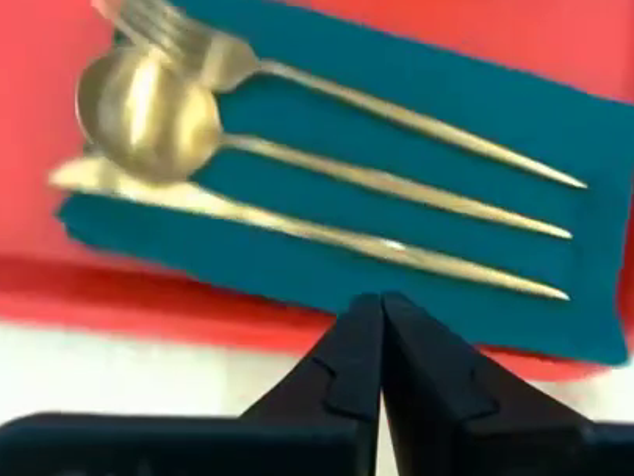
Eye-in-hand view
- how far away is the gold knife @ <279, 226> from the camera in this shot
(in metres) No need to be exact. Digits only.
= 0.21
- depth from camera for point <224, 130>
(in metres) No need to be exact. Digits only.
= 0.21
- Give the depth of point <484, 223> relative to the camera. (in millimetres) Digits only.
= 229
